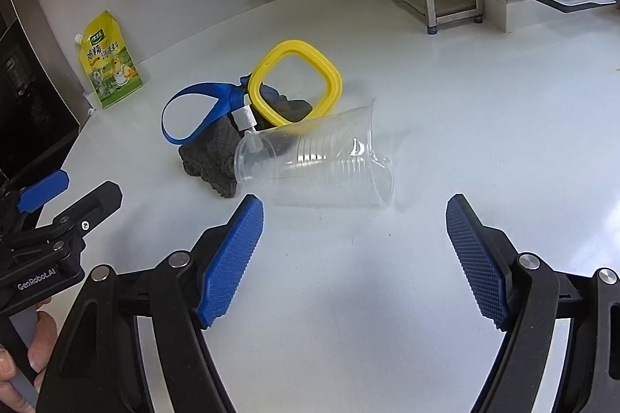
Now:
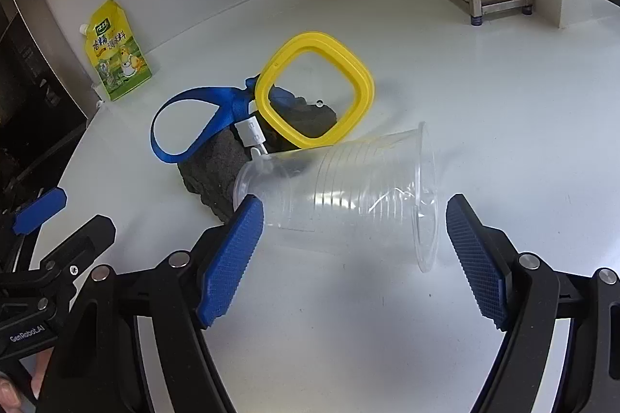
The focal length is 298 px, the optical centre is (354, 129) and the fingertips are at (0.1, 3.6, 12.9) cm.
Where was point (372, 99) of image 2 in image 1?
[340, 91]
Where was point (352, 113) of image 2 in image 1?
[324, 101]
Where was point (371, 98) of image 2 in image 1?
[340, 90]
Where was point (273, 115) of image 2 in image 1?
[263, 104]
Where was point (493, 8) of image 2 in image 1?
[446, 19]
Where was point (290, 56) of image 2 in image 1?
[277, 58]
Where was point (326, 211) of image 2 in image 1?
[306, 178]
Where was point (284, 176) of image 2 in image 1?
[272, 155]
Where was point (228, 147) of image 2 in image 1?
[226, 130]
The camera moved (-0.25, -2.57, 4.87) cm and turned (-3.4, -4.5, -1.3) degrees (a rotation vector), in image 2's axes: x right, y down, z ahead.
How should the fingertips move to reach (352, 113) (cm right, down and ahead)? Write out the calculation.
In image 1: (324, 101)
Lens distortion: small
With the camera's turn undone = (324, 101) rotated by (3.4, 4.5, 1.3) degrees = (348, 83)
Disparity in y = 83 - 113 = -30 px
Pixels from centre = 83 - 129 = -46 px
Depth = (focal length * move down - pixels from centre * move ahead) / disparity = (298 * (-2.57) - (-46) * 4.87) / (-30) = (-765.86 - (-224.02)) / (-30) = -541.84 / (-30) = 18.1 cm
Right of the camera = (x - centre x) * depth / focal length = (352 - 354) * 18.1 / 298 = -0.1 cm
Down from the camera = (y - centre y) * depth / focal length = (113 - 129) * 18.1 / 298 = -1.0 cm
Offset = (right, down, depth) - fingertips = (-0.1, -1.0, 18.1) - (0.1, 3.6, 12.9) = (-0.2, -4.6, 5.2) cm
Would closing now pinch that exact spot? no
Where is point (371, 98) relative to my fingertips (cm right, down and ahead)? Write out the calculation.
In image 1: (340, 90)
Lens distortion: small
With the camera's turn undone = (340, 90) rotated by (3.4, 4.5, 1.3) degrees = (364, 72)
Disparity in y = 72 - 98 = -26 px
Pixels from centre = 72 - 129 = -57 px
Depth = (focal length * move down - pixels from centre * move ahead) / disparity = (298 * (-2.57) - (-57) * 4.87) / (-26) = (-765.86 - (-277.59)) / (-26) = -488.27 / (-26) = 18.8 cm
Right of the camera = (x - centre x) * depth / focal length = (371 - 354) * 18.8 / 298 = 1.1 cm
Down from the camera = (y - centre y) * depth / focal length = (98 - 129) * 18.8 / 298 = -2.0 cm
Offset = (right, down, depth) - fingertips = (1.1, -2.0, 18.8) - (0.1, 3.6, 12.9) = (1.0, -5.6, 5.9) cm
Would closing now pinch that exact spot? no
